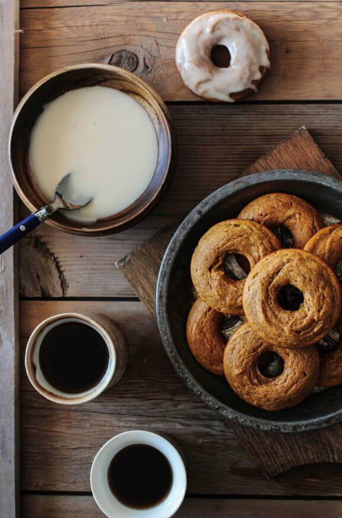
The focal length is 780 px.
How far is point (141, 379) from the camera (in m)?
0.741
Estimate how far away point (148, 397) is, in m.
0.740
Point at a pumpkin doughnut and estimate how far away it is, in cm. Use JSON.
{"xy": [268, 386], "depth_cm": 65.1}
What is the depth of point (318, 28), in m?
0.731
